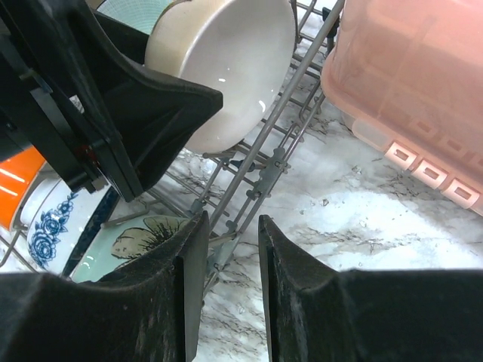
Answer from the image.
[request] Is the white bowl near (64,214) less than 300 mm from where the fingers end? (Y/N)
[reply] Y
